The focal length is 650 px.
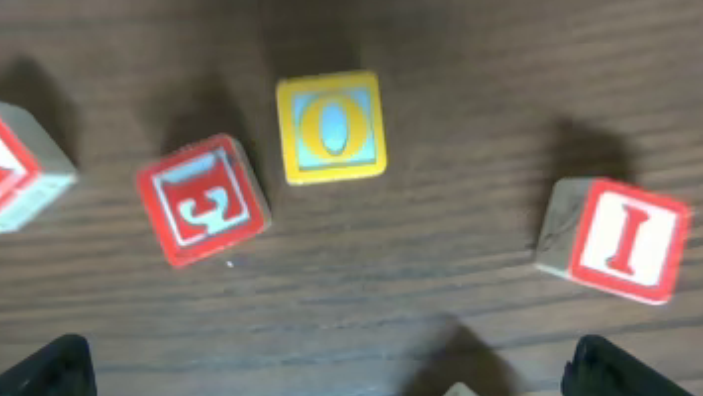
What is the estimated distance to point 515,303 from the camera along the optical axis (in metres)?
0.22

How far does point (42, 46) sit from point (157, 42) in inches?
1.54

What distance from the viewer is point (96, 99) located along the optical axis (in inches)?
8.30

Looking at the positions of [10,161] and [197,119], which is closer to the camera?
[10,161]

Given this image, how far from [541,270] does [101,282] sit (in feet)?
0.48

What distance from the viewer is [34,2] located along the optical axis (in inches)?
8.24

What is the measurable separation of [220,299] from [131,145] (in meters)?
0.06

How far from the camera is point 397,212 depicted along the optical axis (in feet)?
0.71

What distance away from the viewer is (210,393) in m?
0.21

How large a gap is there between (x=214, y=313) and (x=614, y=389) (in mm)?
152

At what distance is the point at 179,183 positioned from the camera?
0.598ft

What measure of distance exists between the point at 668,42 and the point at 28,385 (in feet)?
0.72

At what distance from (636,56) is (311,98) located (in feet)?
0.38

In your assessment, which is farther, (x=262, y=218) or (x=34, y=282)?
(x=34, y=282)

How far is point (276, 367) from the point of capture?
0.21m

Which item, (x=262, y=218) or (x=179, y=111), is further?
(x=179, y=111)

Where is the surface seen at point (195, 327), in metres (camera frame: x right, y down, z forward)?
(-0.052, 0.042, 0.213)

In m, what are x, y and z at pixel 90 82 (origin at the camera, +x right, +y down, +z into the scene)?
(-0.088, -0.039, 0.211)

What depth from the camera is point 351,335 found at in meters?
0.22

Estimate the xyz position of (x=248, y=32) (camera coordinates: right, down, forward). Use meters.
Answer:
(-0.035, -0.056, 0.213)

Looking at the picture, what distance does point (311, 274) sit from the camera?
215 mm
